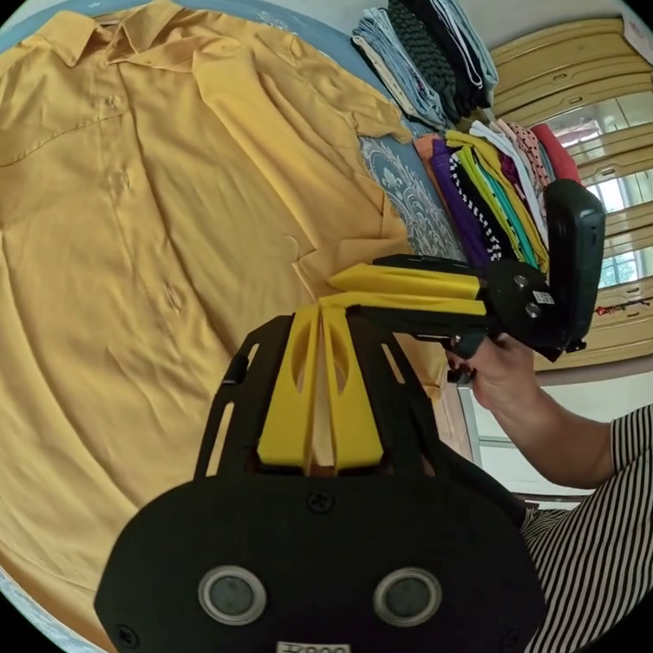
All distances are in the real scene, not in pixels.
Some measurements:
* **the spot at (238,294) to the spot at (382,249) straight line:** 7.6 in
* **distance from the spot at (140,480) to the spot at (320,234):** 11.0 in
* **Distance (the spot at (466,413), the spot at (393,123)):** 80.2 in
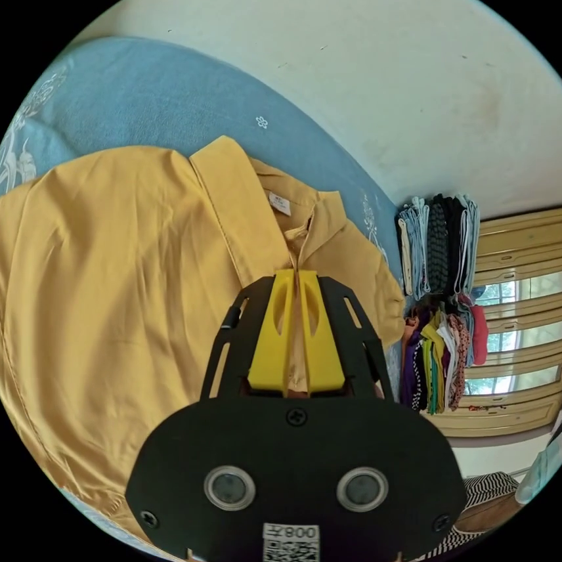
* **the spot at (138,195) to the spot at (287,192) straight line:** 7.9 in
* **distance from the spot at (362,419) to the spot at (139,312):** 6.4 in
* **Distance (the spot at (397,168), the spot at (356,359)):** 31.0 in
